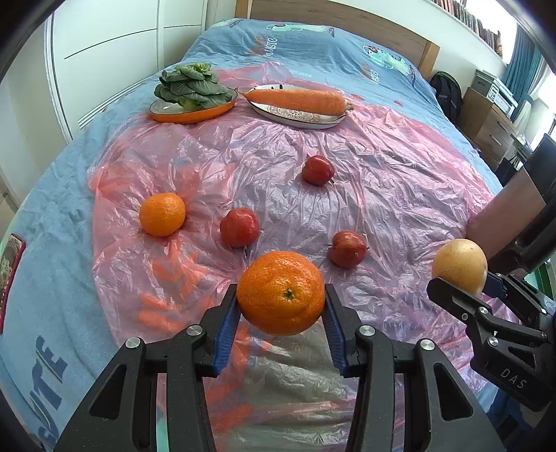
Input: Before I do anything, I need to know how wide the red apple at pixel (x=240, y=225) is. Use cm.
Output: 3.2cm
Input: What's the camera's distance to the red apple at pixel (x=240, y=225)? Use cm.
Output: 17.0cm
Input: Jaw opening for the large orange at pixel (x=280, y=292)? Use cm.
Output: 4.1cm
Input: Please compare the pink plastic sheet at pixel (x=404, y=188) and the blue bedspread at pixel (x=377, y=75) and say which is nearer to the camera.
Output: the pink plastic sheet
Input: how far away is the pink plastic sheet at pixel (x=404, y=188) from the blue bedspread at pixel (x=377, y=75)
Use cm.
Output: 97.1cm
